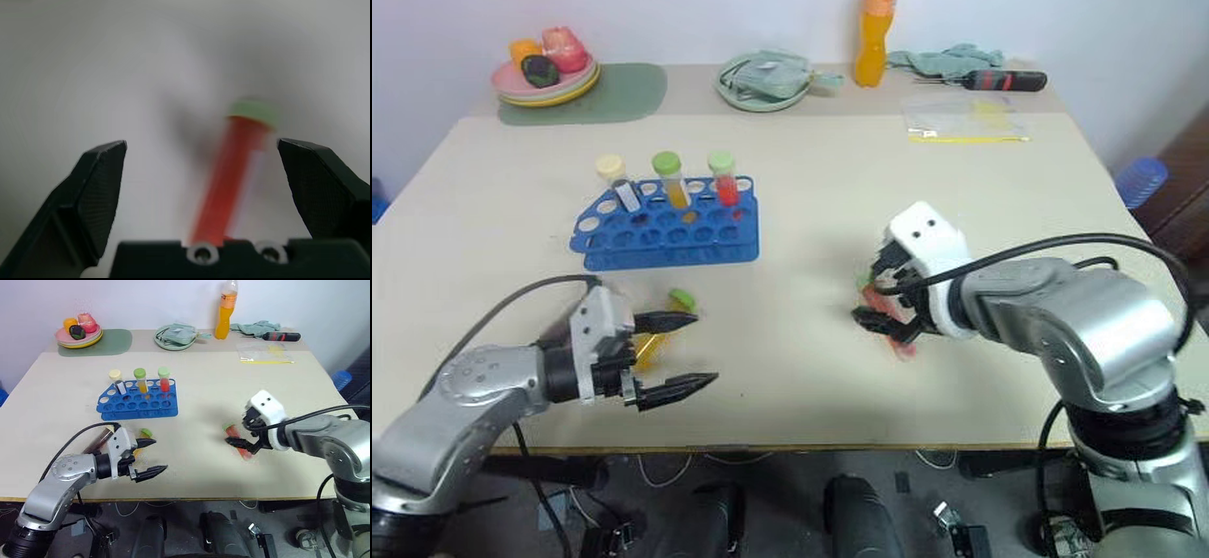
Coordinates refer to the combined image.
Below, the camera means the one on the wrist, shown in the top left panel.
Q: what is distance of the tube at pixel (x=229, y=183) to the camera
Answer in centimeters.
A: around 15.1 centimeters
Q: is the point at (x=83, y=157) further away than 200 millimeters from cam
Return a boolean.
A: false
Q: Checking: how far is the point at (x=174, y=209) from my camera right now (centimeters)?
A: around 15.7 centimeters
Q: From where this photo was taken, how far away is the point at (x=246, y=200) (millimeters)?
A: around 148 millimeters
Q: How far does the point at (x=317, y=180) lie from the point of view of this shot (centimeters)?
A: around 7.4 centimeters
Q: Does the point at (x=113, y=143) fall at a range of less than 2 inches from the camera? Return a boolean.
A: false
